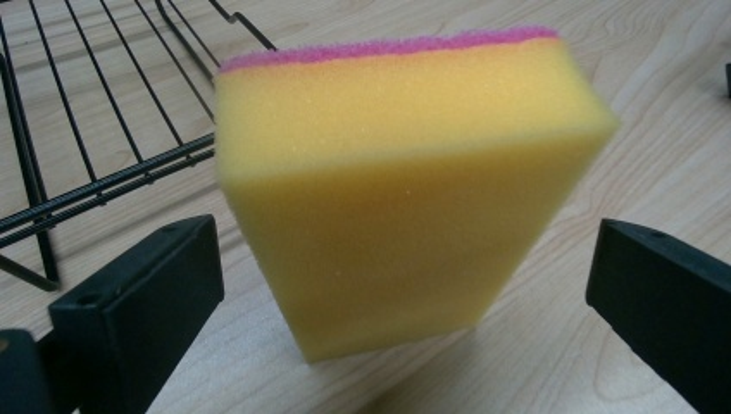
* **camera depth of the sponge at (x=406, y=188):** 6.4 cm
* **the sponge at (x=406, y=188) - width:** 6.6 cm
